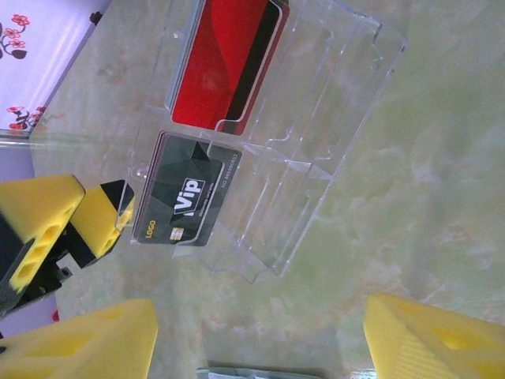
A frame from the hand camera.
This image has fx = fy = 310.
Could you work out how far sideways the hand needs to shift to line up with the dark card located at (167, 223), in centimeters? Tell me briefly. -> 6cm left or so.
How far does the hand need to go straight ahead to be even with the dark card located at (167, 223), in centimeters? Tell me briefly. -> That'd be 12cm.
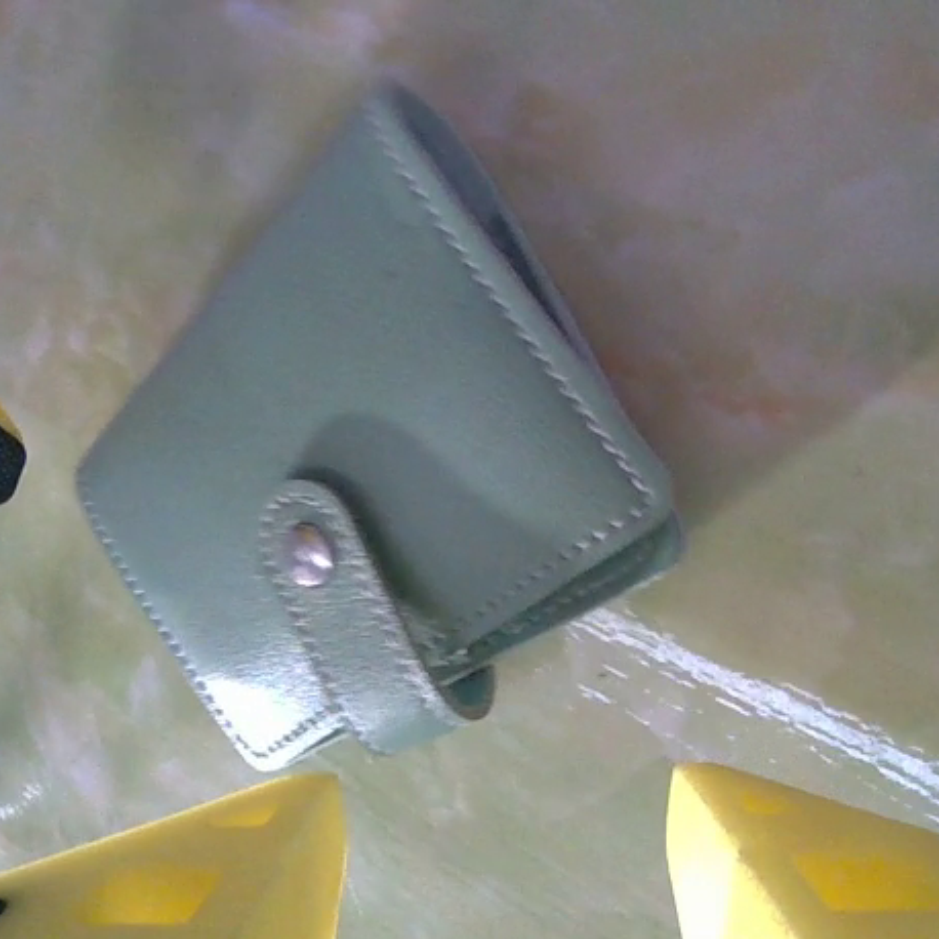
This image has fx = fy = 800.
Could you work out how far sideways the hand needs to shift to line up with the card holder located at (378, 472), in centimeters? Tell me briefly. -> 2cm left or so.
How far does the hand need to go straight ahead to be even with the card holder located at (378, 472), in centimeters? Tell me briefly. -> That'd be 4cm.
